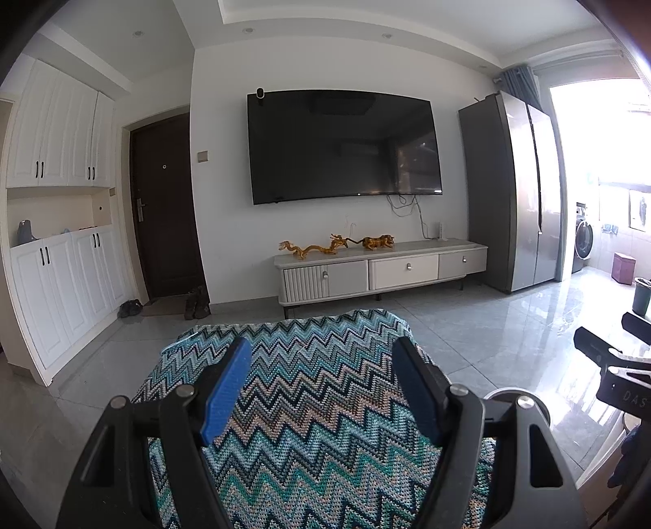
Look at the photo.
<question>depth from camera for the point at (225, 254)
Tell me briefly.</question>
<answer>Around 1.82 m.</answer>
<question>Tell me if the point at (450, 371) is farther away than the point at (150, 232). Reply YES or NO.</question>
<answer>NO</answer>
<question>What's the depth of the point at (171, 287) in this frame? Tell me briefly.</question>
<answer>I'd say 2.38 m.</answer>
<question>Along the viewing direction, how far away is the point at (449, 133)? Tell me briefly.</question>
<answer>Close to 1.86 m.</answer>
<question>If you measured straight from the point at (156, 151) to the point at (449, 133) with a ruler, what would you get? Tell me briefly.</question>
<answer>Best guess: 2.98 m.</answer>
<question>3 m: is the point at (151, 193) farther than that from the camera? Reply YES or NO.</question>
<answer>NO</answer>
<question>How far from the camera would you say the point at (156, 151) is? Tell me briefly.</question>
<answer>Its depth is about 2.00 m.</answer>
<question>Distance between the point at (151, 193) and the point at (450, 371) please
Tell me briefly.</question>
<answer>About 2.98 m apart.</answer>
